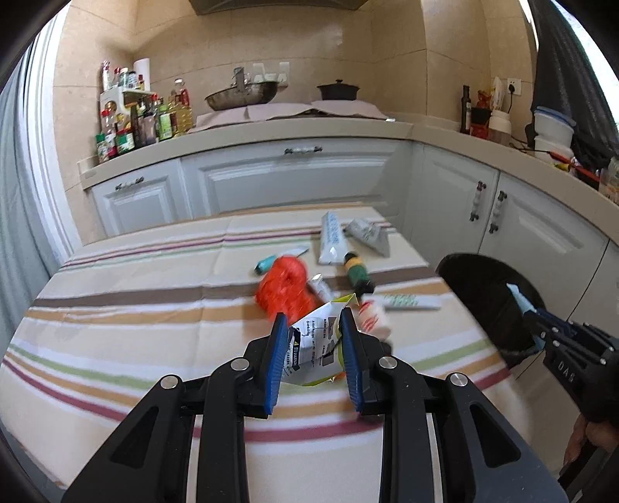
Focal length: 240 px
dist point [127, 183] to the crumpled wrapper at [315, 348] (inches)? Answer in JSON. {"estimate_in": 33}
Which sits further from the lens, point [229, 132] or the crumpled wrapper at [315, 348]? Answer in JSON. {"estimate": "point [229, 132]"}
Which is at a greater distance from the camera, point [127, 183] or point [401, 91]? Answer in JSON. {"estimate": "point [401, 91]"}
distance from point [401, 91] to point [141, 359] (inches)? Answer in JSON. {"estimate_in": 50}
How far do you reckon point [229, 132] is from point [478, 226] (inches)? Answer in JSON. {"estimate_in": 31}
